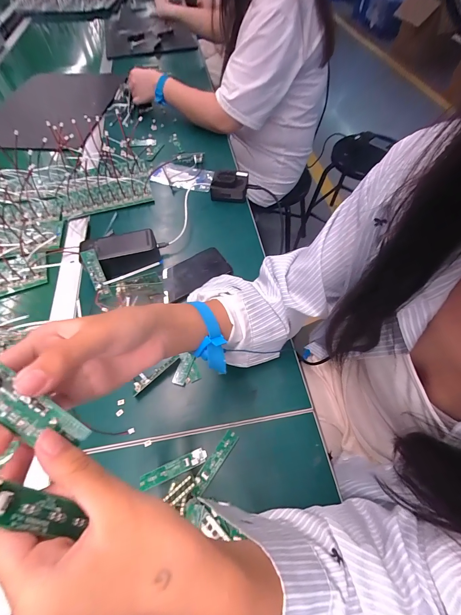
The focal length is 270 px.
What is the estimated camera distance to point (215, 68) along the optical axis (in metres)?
1.245

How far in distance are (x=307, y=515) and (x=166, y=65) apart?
4.524ft

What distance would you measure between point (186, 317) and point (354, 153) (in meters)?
1.255

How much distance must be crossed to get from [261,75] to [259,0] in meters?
0.126

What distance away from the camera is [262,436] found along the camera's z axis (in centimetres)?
36.4

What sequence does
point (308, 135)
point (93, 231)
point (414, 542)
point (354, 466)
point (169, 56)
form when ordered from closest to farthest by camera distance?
point (414, 542) < point (354, 466) < point (93, 231) < point (308, 135) < point (169, 56)

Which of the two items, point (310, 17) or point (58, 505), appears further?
point (310, 17)

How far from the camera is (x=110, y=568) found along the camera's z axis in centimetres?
12.4

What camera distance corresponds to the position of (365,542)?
0.229 metres

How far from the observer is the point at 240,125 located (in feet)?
2.391

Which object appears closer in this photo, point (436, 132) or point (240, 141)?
point (436, 132)

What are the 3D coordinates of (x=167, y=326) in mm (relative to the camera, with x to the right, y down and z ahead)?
(-55, 17, 242)

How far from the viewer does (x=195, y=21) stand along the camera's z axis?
1.000 meters

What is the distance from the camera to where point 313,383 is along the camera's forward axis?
1.714 ft

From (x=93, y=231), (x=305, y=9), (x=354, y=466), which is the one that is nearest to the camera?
(x=354, y=466)

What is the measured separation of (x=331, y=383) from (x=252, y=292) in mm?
255

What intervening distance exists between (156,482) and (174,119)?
2.783ft

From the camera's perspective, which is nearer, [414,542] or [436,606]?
[436,606]

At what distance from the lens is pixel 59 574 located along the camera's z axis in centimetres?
11.9

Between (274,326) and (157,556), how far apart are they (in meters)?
0.259

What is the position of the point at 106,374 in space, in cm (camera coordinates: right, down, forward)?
(-9.9, 5.3, 21.8)

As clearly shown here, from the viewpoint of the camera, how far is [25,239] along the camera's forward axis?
517mm

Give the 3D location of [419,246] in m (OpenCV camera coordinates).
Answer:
(0.136, -0.044, 0.198)
